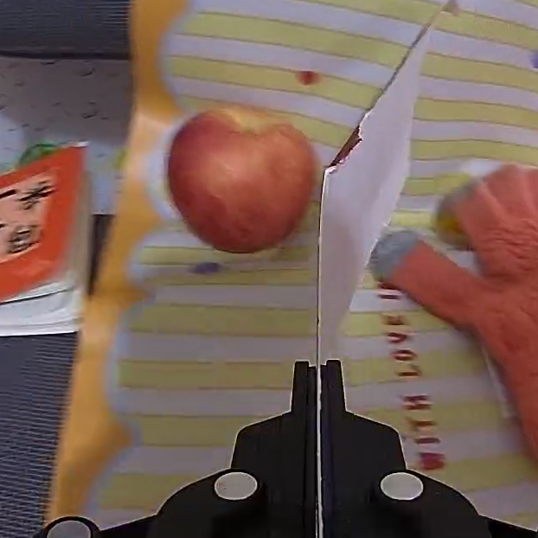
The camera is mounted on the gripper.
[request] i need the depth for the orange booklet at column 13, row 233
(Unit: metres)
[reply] around 0.224 m
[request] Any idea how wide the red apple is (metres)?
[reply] around 0.071 m
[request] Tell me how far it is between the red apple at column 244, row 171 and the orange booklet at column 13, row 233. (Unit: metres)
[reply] around 0.115 m
